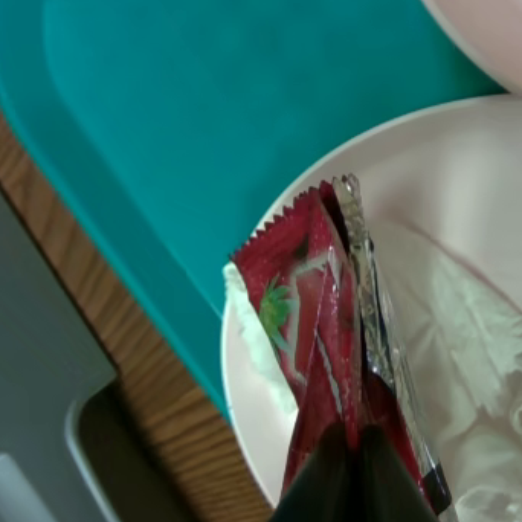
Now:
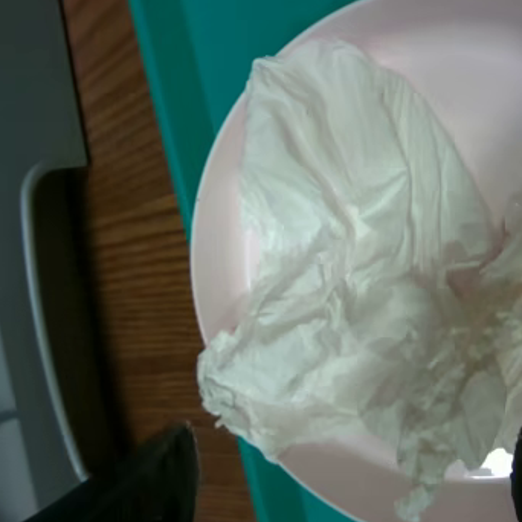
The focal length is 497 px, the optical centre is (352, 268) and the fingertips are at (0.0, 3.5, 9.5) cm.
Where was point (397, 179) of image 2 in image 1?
[425, 330]
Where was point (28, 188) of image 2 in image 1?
[71, 431]
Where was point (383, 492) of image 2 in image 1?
out of view
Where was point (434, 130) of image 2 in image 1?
[446, 267]
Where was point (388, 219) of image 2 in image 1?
[430, 377]
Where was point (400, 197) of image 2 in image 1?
[435, 349]
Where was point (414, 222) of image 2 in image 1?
[462, 363]
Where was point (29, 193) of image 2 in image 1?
[74, 434]
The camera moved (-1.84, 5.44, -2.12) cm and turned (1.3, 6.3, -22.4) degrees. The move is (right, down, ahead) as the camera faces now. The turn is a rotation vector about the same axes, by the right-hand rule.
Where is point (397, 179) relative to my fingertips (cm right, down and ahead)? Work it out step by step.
In image 1: (425, 330)
Lens distortion: small
Without the rotation = (425, 330) rotated by (-1.3, -6.3, 22.4) degrees = (340, 353)
Disparity in y = 353 - 179 = 174 px
Pixels from centre = 353 - 268 = 85 px
Depth = (focal length * move down - pixels from centre * move ahead) / disparity = (497 * 5.44 - 85 * (-2.12)) / 174 = (2703.68 - (-180.2)) / 174 = 2883.88 / 174 = 16.6 cm
Right of the camera = (x - centre x) * depth / focal length = (397 - 352) * 16.6 / 497 = 1.5 cm
Down from the camera = (y - centre y) * depth / focal length = (179 - 268) * 16.6 / 497 = -3.0 cm
Offset = (right, down, depth) - fingertips = (1.5, -3.0, 16.6) - (0.0, 3.5, 9.5) = (1.5, -6.5, 7.1) cm
If I closed now, would that point be between the fingertips? no
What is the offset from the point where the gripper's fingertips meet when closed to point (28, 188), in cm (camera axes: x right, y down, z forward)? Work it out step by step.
In image 1: (71, 431)
Lens distortion: small
Without the rotation = (71, 431) rotated by (-1.3, -6.3, 22.4) degrees = (-55, 316)
Disparity in y = 316 - 188 = 128 px
Pixels from centre = 316 - 268 = 48 px
Depth = (focal length * move down - pixels from centre * move ahead) / disparity = (497 * 5.44 - 48 * (-2.12)) / 128 = (2703.68 - (-101.76)) / 128 = 2805.44 / 128 = 21.9 cm
Right of the camera ~ -14.5 cm
Down from the camera ~ -3.5 cm
Offset = (right, down, depth) - fingertips = (-14.5, -3.5, 21.9) - (0.0, 3.5, 9.5) = (-14.5, -7.0, 12.4) cm
If I closed now, would that point be between the fingertips? no
